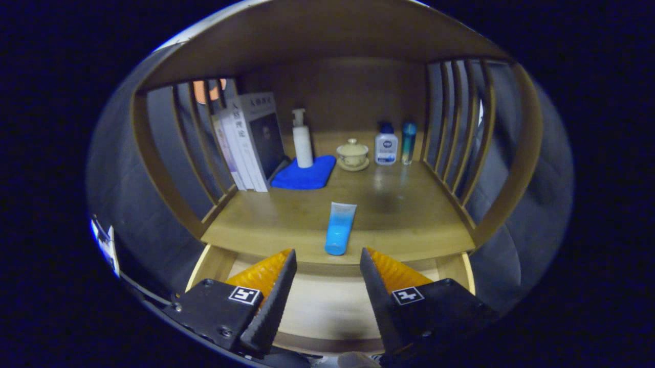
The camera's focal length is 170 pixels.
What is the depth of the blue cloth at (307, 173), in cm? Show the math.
Real size ≈ 14.3 cm
Edges: (275, 176), (331, 171)
Size in the image = √((331 - 275)² + (176 - 171)²) = 56 px
Depth = focal length · real size / size in the image = 170 · 14.3 / 56 = 43.4 cm
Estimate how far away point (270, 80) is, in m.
0.345
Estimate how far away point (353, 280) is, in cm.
28.1
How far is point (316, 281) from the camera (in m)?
0.287
